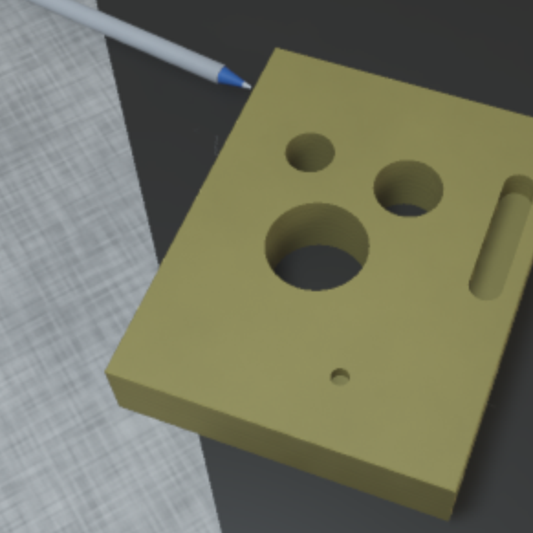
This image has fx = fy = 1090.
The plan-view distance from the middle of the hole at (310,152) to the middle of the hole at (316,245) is 4.1 centimeters.
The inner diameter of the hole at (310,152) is 1.8 centimeters.
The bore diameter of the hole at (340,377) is 0.6 centimeters.
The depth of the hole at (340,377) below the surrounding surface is 0.5 centimeters.
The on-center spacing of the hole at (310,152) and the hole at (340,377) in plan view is 9.2 centimeters.
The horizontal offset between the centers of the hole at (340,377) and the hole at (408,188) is 7.9 centimeters.
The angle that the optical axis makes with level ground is 58°.
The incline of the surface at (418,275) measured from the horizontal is 0°.
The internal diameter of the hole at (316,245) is 3.7 centimeters.
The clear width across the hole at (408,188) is 2.5 centimeters.
